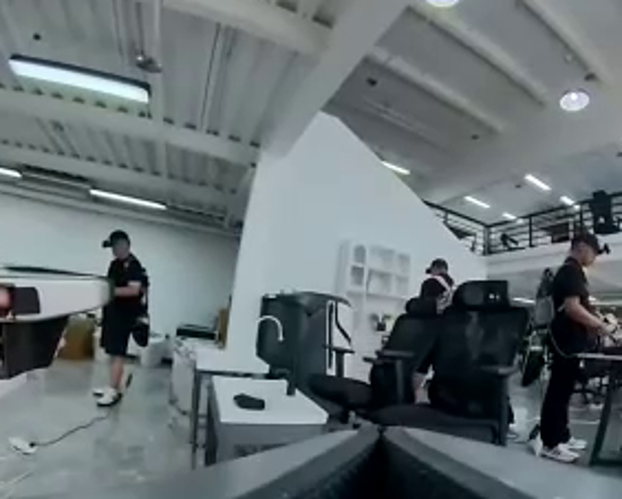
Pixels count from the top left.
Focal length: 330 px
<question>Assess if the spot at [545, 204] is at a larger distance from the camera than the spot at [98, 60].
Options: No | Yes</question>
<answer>Yes</answer>
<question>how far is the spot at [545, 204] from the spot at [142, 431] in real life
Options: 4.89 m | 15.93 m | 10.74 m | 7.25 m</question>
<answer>10.74 m</answer>
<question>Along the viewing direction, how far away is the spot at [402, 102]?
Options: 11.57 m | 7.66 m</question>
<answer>7.66 m</answer>
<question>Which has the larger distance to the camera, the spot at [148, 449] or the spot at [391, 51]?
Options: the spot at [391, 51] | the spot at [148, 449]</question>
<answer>the spot at [391, 51]</answer>
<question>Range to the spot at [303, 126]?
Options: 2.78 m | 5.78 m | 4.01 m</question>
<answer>2.78 m</answer>
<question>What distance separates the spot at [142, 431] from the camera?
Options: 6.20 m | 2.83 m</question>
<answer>2.83 m</answer>
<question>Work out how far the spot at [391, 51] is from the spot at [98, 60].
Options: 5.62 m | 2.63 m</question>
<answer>5.62 m</answer>
